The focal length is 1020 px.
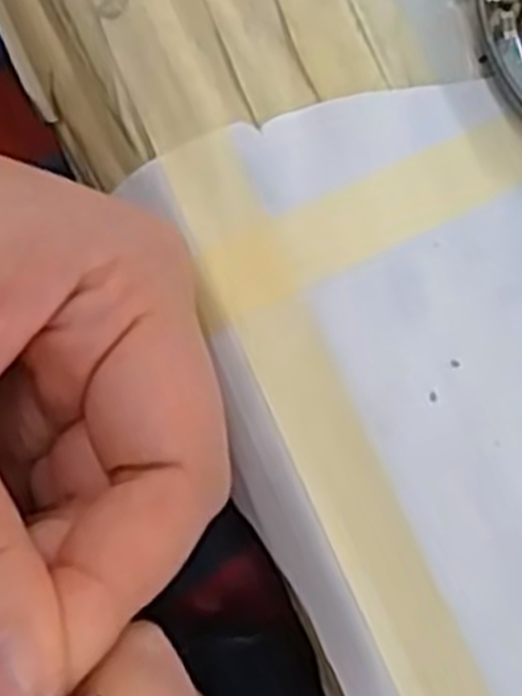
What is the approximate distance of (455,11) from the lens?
0.207 metres

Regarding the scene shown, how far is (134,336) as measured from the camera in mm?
168

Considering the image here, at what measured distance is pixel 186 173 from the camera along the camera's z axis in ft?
0.664

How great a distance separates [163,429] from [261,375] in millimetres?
36

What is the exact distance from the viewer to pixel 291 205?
0.201 meters

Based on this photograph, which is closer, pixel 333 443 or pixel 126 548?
pixel 126 548

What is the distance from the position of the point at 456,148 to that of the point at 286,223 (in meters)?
0.038

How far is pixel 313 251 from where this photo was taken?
0.653 feet

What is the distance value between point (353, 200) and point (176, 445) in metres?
0.064

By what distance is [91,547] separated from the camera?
0.161 metres

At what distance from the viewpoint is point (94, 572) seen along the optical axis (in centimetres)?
16.0

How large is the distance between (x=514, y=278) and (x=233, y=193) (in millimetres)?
58

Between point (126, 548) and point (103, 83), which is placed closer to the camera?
point (126, 548)

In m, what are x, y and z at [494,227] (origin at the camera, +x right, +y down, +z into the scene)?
(0.046, -0.024, 0.199)

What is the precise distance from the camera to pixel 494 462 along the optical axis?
195 mm

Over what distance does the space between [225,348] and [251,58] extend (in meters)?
0.058

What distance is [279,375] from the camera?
198 mm

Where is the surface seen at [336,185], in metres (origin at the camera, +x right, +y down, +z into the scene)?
(0.015, -0.032, 0.201)

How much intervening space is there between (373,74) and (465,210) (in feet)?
0.111

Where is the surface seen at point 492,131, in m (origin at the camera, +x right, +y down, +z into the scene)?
(0.047, -0.044, 0.202)
